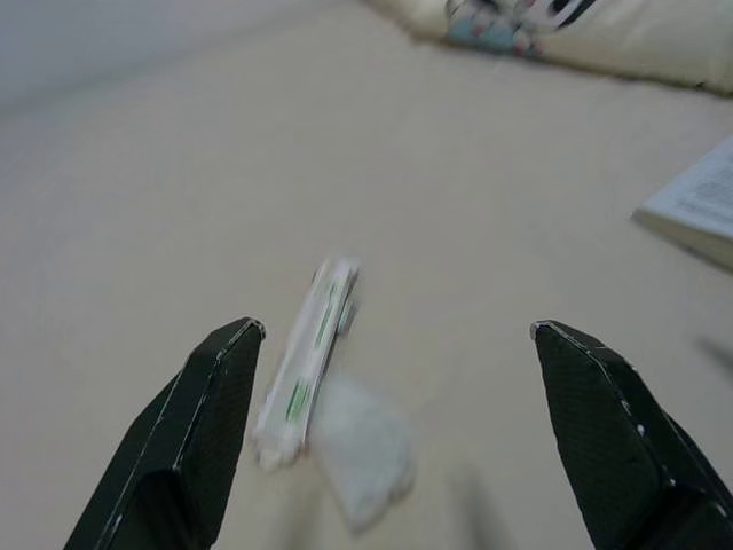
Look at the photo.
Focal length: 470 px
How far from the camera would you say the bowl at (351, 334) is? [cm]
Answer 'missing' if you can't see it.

missing

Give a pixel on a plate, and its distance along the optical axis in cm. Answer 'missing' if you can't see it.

missing

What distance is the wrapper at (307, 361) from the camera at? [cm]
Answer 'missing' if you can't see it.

~30.3 centimeters.

